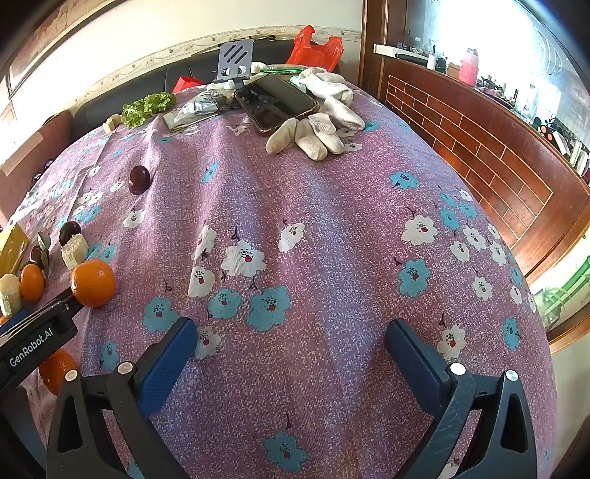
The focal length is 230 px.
Operator: Estimate the distance from the camera to the spot at (277, 109). Give it in meters. Tell me briefly.
Robot: The spot at (277, 109) sits 0.236 meters from the camera.
Operator: the depth at the spot at (267, 173)? Give it in meters. Answer in a sentence.
Robot: Along the camera's viewing axis, the spot at (267, 173) is 0.187 meters out.
Operator: 0.2 meters — is the spot at (123, 327) closer than that to the camera? (Y/N)
Robot: Y
Operator: Checking: how far is the spot at (123, 327) from the spot at (389, 208)? Give it in meters. Answer in a sentence.
Robot: The straight-line distance between the spot at (123, 327) and the spot at (389, 208) is 0.197 meters.
Operator: Roughly how much farther back than the spot at (307, 300) is the spot at (289, 88)? Give it in meters. Answer in a sentence.
Robot: The front-to-back separation from the spot at (307, 300) back to the spot at (289, 88) is 0.138 meters.
Operator: Give me the depth of the spot at (389, 208). Give it in meters. Answer in a sentence.
Robot: The spot at (389, 208) appears at a camera distance of 0.149 meters.
